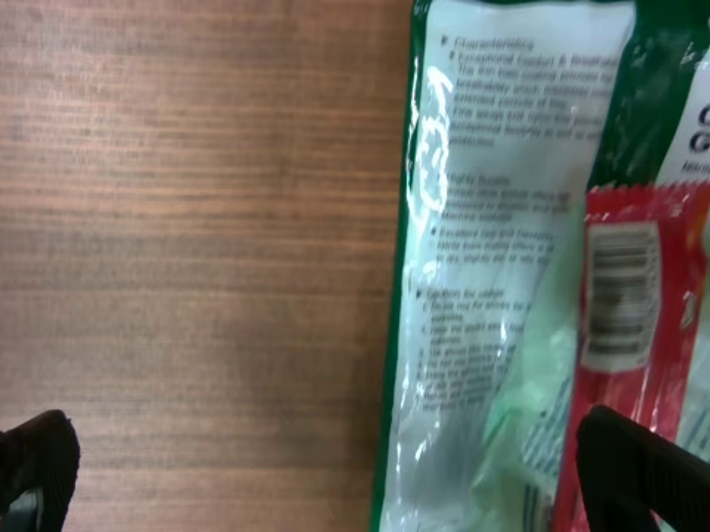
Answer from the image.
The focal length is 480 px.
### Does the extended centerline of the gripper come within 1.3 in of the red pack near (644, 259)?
no

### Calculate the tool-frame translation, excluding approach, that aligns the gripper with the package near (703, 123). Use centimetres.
right 10.1 cm, up 5.1 cm

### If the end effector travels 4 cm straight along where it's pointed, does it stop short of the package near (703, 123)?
yes

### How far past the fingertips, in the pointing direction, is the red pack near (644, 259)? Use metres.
0.019 m

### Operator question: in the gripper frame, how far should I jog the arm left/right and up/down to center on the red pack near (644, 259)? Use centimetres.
right 6.6 cm, up 3.0 cm

